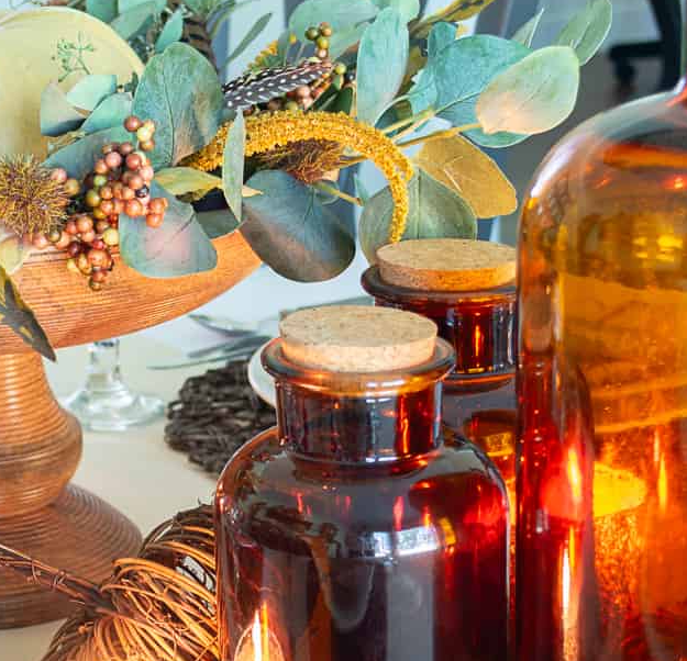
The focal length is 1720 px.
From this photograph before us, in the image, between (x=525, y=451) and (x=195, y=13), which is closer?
(x=525, y=451)

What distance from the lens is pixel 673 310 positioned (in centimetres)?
45

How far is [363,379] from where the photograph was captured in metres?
0.49

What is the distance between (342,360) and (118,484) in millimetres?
466

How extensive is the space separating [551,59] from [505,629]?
23 centimetres

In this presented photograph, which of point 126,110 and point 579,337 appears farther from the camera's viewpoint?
point 126,110

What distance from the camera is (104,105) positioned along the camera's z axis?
1.94 ft

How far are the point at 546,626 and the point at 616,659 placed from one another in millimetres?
27

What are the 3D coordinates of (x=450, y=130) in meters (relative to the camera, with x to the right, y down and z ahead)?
(0.04, -0.08, 0.69)

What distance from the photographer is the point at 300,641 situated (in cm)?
50

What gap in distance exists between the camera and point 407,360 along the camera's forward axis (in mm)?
498

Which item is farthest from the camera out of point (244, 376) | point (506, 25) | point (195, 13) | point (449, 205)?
point (506, 25)

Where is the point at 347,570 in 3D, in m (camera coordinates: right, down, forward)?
(0.00, 0.07, 0.49)

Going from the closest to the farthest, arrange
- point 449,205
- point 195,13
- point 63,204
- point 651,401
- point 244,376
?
point 651,401 → point 63,204 → point 449,205 → point 195,13 → point 244,376

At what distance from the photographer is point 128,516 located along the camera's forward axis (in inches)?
34.7

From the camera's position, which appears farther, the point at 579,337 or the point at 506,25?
the point at 506,25

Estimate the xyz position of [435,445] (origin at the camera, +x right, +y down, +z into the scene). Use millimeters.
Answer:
(27, 34, 510)

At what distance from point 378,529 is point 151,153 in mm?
184

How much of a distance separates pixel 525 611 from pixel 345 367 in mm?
92

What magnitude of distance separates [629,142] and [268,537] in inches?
5.9

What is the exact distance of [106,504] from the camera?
0.85 metres

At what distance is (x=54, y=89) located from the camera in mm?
594

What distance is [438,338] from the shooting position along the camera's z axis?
52 cm
